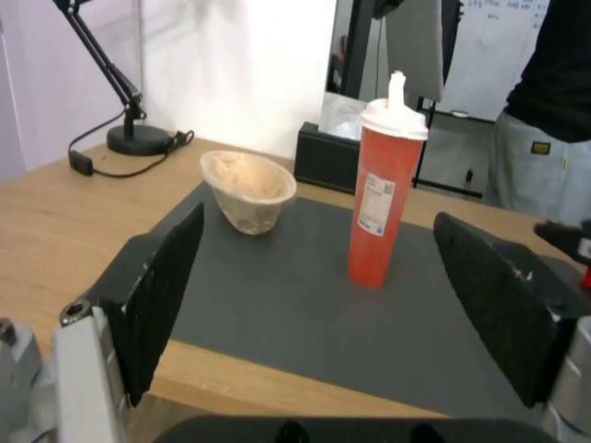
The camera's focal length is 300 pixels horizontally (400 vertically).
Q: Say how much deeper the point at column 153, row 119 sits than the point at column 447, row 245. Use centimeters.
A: Subtracting the depth of the point at column 447, row 245 from that of the point at column 153, row 119 gives 78.5 cm.
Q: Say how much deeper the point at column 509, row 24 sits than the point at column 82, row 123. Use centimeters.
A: Subtracting the depth of the point at column 82, row 123 from that of the point at column 509, row 24 gives 161.2 cm.
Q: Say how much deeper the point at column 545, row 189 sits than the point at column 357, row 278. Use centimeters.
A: Subtracting the depth of the point at column 357, row 278 from that of the point at column 545, row 189 gives 58.8 cm.
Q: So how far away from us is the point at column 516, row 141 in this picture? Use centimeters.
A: From the lens, the point at column 516, row 141 is about 106.0 cm away.
